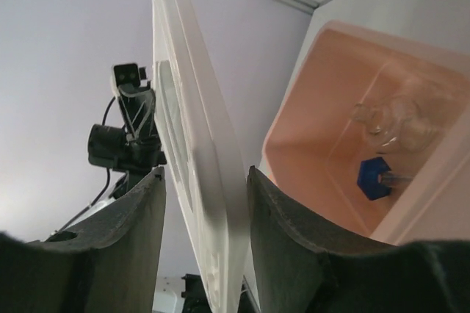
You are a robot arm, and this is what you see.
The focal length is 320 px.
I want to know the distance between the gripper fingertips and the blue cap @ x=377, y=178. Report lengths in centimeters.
31.7 centimeters
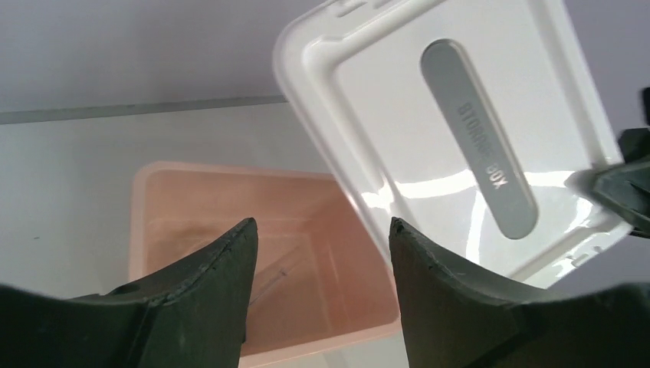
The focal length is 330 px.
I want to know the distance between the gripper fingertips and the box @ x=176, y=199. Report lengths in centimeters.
29.5 centimeters
